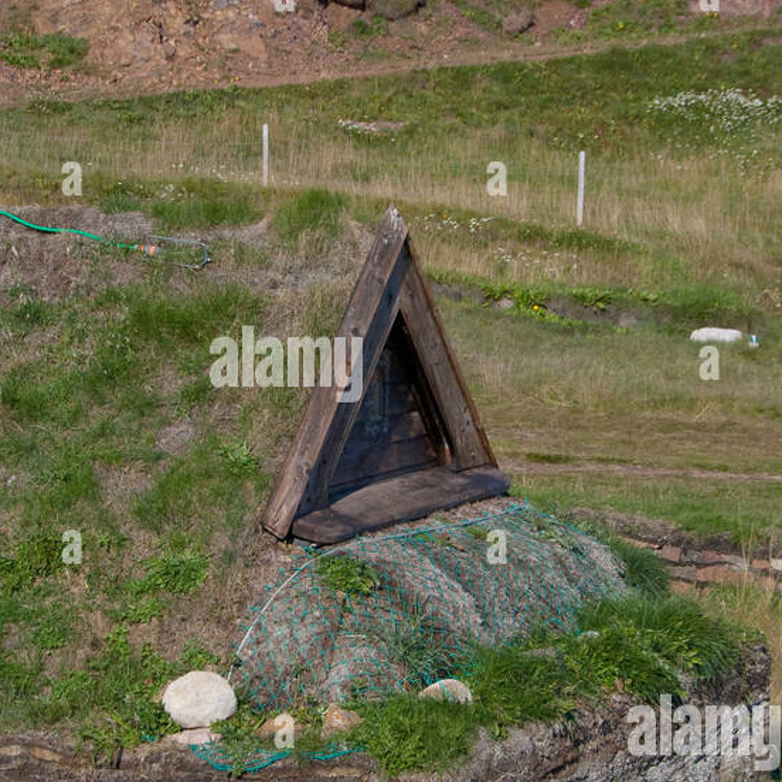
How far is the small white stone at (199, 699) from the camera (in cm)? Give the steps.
Opposite edges: (161, 700), (237, 700)
True size ≈ 34.6 cm
Size in the image = 237 - 161 = 76 px
Focal length ≈ 1680 px
Distance = focal length * true size / size in the image = 1680 * 34.6 / 76 = 764.8 cm
